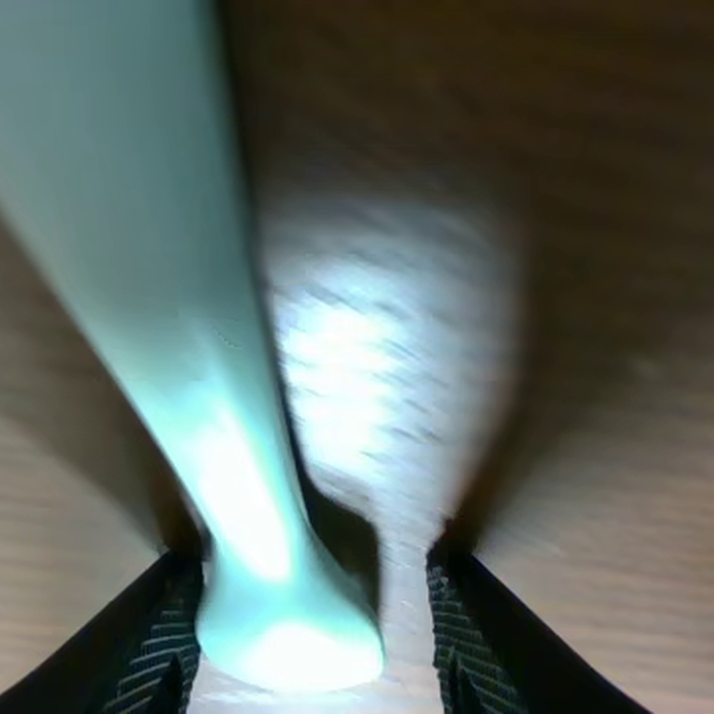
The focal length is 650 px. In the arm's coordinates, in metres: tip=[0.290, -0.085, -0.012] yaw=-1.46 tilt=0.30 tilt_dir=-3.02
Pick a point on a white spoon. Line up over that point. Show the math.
White spoon: pixel (70, 88)
Spot straight below the gripper: (303, 585)
Gap right in the image ≈ -0.016 m
Gap up in the image ≈ 0.072 m
Image right, in the arm's axes = (cos(yaw), sin(yaw)) = (cos(-1.46), sin(-1.46)) = (0.111, -0.994)
Image up, in the arm's axes = (-sin(yaw), cos(yaw)) = (0.994, 0.111)
Move = gap right × image right + gap up × image up = -0.016 × (0.111, -0.994) + 0.072 × (0.994, 0.111) = (0.070, 0.024) m
Goal = tip + move = (0.290, -0.085) + (0.070, 0.024) = (0.360, -0.061) m
Length of the move = √(0.070² + 0.024²) = 0.074 m
Lined up before moving (within 0.02 m)? 0.074 ≥ 0.02, so no
